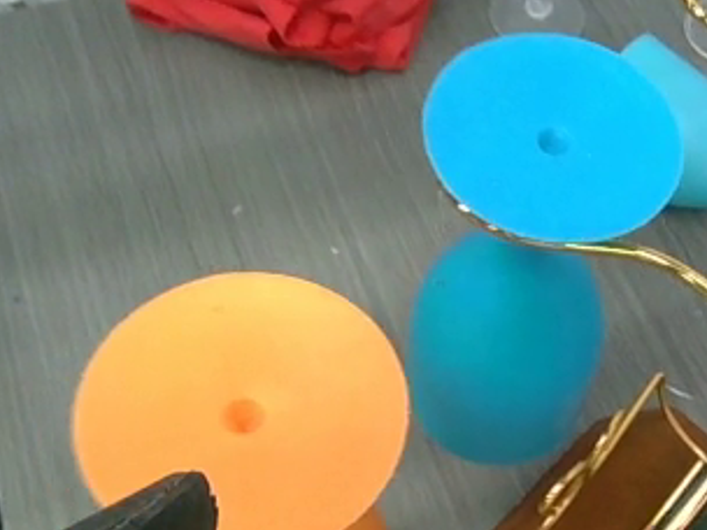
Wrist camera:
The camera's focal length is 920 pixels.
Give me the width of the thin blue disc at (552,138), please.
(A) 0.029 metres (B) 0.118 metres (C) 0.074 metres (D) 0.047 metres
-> (C)
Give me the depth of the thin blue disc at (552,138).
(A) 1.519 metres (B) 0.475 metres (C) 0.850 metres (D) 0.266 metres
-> (D)
